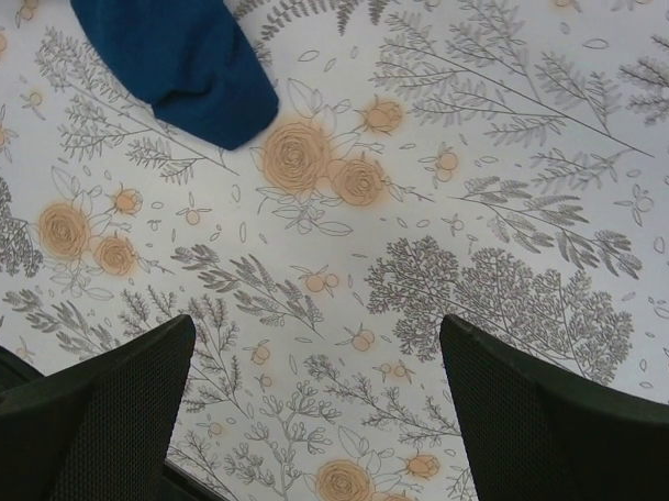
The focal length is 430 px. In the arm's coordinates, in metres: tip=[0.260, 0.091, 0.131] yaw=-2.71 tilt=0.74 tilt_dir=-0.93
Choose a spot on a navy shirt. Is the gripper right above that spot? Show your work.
Navy shirt: pixel (179, 54)
Where the gripper would land: (354, 271)
Error right in the image ≈ -0.090 m
Error up in the image ≈ 0.118 m
Image right, in the arm's axes = (cos(yaw), sin(yaw)) = (cos(-2.71), sin(-2.71)) = (-0.908, -0.418)
Image up, in the arm's axes = (-sin(yaw), cos(yaw)) = (0.418, -0.908)
Move = error right · image right + error up · image up = -0.090 · (-0.908, -0.418) + 0.118 · (0.418, -0.908) = (0.131, -0.070) m
Target = tip + move = (0.260, 0.091) + (0.131, -0.070) = (0.391, 0.021) m
Length of the move = √(0.131² + (-0.070)²) = 0.149 m
Lined up (within 0.02 m)? 0.149 ≥ 0.02, so no
